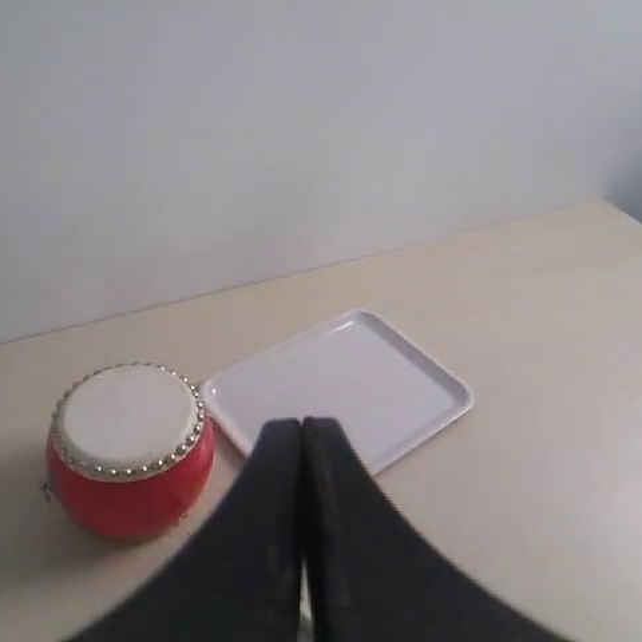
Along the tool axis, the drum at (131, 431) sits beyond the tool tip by 35.3cm.
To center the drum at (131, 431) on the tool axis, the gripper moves 13.2cm to the left and 21.8cm down.
